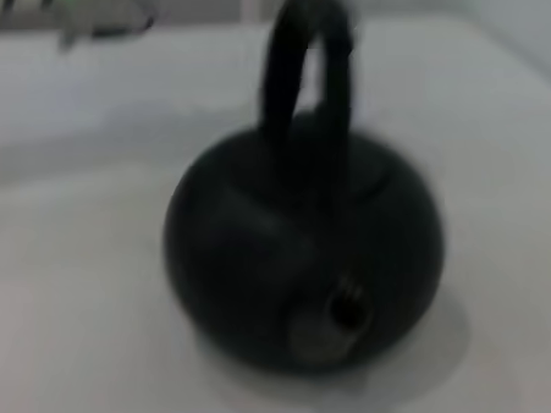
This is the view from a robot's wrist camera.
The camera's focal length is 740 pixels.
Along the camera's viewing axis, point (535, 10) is 63.5 cm out.
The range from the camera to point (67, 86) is 58.8 cm.
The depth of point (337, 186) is 28.7 cm.
